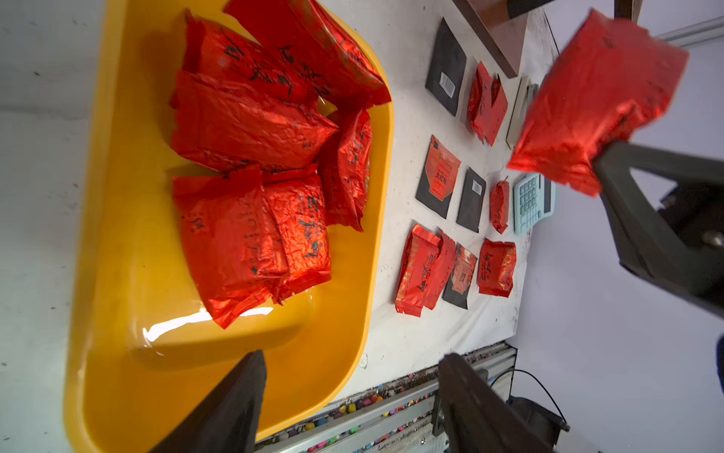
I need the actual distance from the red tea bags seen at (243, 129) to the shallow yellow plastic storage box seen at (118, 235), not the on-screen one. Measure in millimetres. 91 mm
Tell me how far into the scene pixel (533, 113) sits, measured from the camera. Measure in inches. 6 in
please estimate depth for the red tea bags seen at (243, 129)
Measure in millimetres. 147 mm
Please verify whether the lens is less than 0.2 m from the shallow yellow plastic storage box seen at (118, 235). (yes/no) yes
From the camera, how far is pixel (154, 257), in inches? 6 in
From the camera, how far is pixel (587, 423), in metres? 0.58 m
